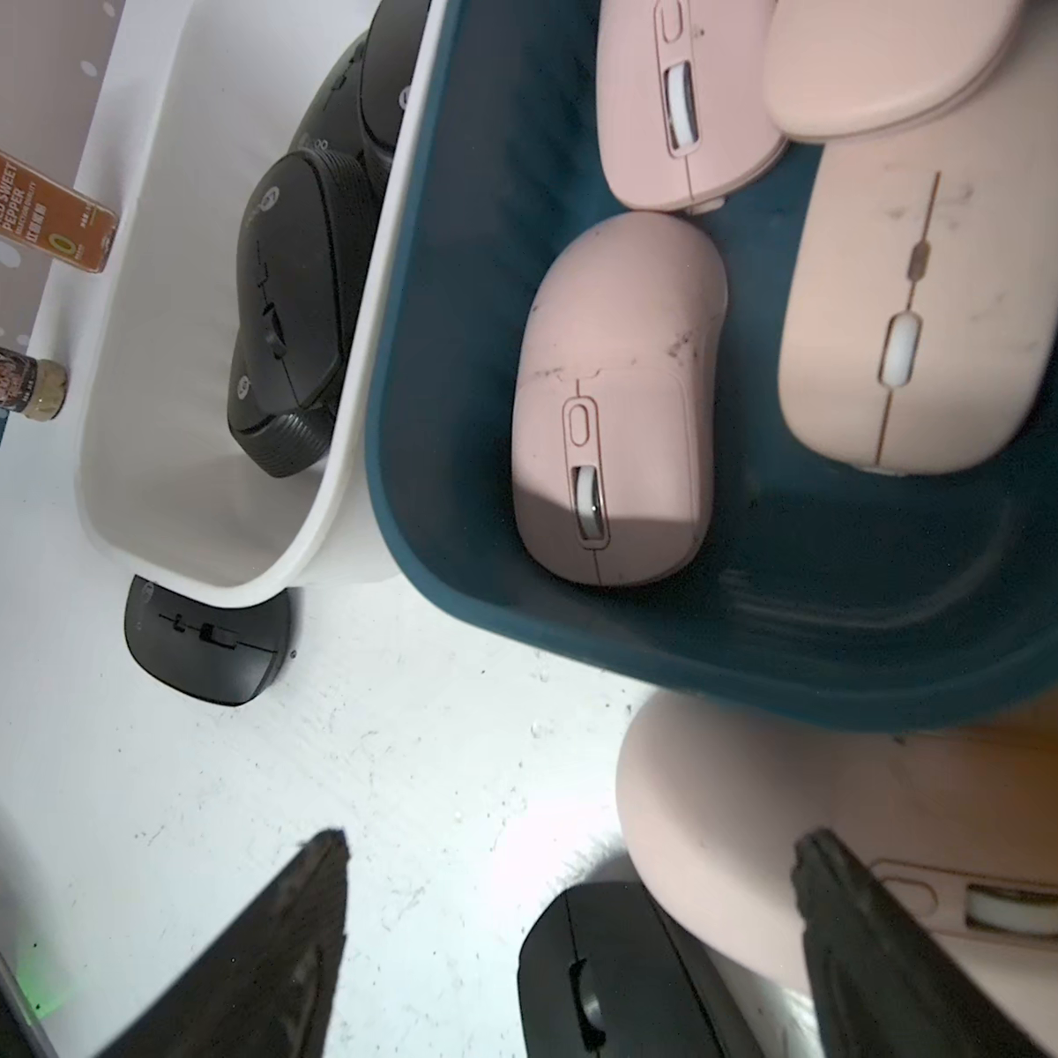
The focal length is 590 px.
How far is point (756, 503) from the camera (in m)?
0.166
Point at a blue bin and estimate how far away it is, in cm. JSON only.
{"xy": [874, 604], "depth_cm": 14.7}
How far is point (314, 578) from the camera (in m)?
0.180
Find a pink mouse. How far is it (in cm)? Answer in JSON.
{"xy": [633, 299], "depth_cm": 15.7}
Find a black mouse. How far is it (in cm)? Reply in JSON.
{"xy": [621, 986], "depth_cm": 14.8}
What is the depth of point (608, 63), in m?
0.176
